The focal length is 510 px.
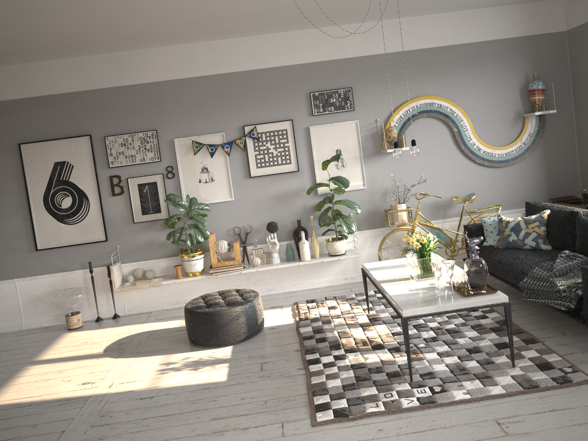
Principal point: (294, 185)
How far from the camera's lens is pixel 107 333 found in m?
5.31

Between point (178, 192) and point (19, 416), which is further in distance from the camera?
point (178, 192)

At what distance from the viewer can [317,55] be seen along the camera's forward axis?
19.3ft

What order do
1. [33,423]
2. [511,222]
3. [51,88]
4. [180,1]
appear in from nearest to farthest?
[33,423] < [180,1] < [511,222] < [51,88]

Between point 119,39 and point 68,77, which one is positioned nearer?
point 119,39

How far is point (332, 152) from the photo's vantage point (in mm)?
5927

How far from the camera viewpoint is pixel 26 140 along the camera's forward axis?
18.9 feet

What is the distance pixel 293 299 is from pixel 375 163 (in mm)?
1830

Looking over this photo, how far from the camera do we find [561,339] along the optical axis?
376cm

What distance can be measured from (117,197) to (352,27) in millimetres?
3352

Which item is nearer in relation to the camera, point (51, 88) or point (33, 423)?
point (33, 423)

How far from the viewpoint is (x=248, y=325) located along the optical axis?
454 cm

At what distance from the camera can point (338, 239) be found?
5.86 m

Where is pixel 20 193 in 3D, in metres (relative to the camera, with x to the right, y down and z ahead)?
(-3.12, 0.08, 5.80)

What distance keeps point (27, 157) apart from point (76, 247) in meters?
1.16

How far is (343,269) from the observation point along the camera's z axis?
19.8ft

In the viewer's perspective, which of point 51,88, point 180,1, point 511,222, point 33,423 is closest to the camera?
point 33,423

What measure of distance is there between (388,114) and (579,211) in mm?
2284

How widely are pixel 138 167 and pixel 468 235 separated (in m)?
3.77

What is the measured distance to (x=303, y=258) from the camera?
5711 mm

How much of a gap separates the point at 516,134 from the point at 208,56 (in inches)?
147

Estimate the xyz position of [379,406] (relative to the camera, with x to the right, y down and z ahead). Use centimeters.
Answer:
(52, 134, 308)

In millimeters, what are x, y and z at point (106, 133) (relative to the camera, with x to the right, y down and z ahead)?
(-2142, -597, 5804)
